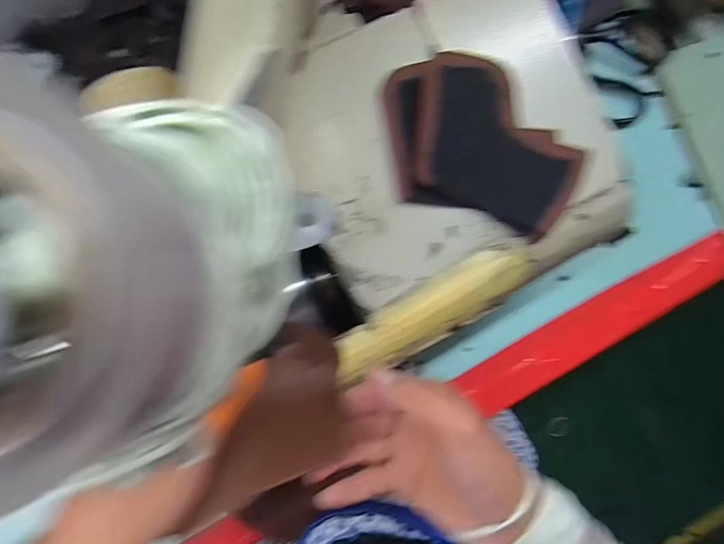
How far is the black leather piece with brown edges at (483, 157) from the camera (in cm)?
26.9
